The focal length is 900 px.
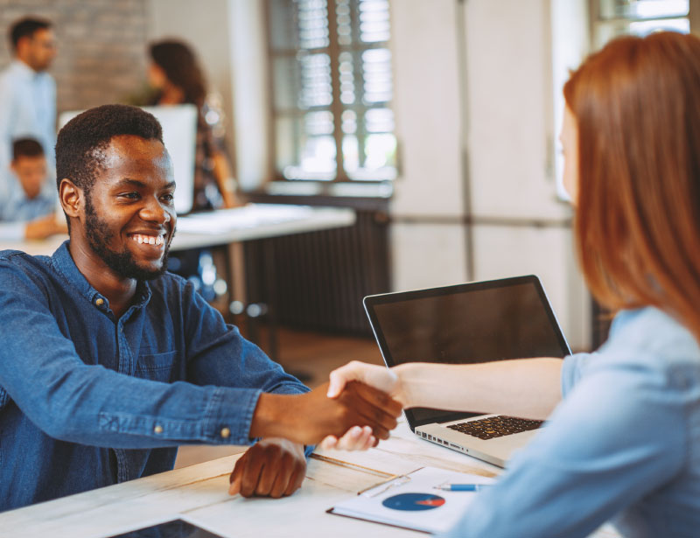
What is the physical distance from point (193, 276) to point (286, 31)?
6.35ft

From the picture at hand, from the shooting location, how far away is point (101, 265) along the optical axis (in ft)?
4.93

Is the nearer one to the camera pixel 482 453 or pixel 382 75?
pixel 482 453

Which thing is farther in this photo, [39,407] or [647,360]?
[39,407]

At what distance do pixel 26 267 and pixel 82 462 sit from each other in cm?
32

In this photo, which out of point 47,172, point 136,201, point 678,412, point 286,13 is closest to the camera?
point 678,412

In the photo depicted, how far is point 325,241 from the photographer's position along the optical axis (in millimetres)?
5523

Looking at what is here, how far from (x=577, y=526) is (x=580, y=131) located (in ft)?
1.16

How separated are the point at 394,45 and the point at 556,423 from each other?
14.6ft

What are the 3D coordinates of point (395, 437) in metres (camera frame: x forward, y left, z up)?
(1.50, -0.08, -0.28)

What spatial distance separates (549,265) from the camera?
450 centimetres

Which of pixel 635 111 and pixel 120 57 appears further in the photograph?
pixel 120 57

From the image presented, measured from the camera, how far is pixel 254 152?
6.03 meters

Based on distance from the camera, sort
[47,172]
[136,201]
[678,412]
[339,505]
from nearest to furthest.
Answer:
[678,412] → [339,505] → [136,201] → [47,172]

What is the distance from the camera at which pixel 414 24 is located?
4.84 m

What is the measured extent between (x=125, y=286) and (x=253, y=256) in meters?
3.32

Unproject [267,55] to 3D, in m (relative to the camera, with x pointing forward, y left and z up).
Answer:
(5.95, 0.55, 1.41)

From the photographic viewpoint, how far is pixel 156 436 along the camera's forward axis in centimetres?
118

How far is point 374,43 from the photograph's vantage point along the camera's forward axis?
523cm

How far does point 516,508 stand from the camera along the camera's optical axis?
2.49 feet

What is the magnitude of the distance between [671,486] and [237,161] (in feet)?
17.8

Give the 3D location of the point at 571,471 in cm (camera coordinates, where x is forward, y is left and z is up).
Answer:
(74, -18, -17)

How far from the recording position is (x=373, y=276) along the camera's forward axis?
17.4 feet
